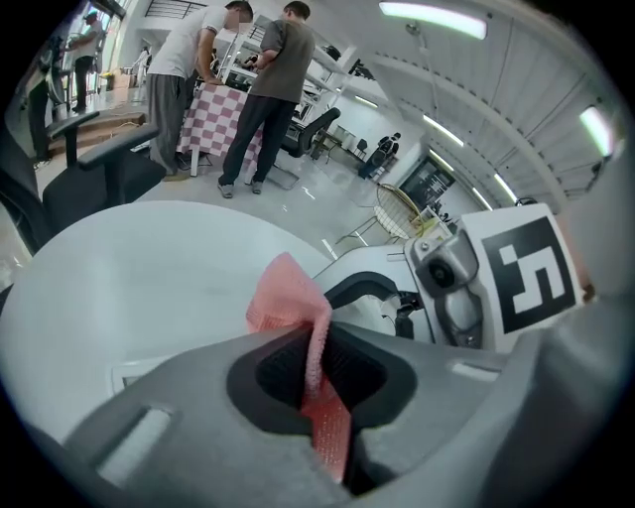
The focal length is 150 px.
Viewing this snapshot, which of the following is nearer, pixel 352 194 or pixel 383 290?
pixel 383 290

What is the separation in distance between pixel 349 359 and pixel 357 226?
207.4 centimetres

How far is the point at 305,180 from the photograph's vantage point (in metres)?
2.120

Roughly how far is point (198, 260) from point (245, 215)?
0.306 feet

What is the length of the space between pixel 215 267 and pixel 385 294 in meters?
0.163

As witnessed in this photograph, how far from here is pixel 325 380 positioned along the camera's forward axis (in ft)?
0.290

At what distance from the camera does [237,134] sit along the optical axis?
80.6 cm

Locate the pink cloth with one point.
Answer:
(289, 299)

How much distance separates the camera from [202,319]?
0.348 feet

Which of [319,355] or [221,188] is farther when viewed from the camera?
[221,188]

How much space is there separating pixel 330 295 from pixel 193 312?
0.398ft

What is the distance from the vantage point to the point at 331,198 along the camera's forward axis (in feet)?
7.071

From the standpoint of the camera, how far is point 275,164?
195.3 centimetres

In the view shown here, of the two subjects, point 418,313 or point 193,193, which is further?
point 193,193

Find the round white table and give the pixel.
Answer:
[149,278]

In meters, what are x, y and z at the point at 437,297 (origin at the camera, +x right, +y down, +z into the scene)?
(0.072, 0.029, 0.073)

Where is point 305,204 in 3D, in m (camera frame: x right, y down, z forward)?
(-0.132, -0.515, 1.689)

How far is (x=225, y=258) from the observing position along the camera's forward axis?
0.499 feet

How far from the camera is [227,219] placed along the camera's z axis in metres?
0.182
